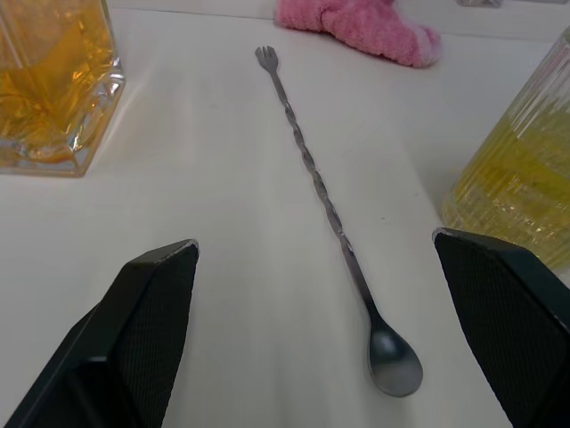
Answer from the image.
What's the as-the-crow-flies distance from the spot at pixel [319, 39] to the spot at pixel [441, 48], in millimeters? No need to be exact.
108 mm
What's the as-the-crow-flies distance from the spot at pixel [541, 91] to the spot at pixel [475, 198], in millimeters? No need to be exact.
53 mm
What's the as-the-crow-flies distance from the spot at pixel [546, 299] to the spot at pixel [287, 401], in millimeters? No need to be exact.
92 mm
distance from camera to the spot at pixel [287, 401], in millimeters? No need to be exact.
123 mm
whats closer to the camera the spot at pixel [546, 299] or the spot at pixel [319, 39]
The spot at pixel [546, 299]
